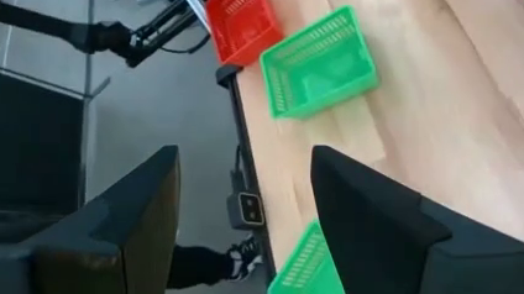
Which one is closer to the lens, the shoe near column 245, row 251 or the green basket near column 319, row 68, in this image? Return JSON.
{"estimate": "green basket"}

Give me the width of the green basket near column 319, row 68, please. I need it in inches. A rough figure will do. Return JSON.
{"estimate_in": 6}

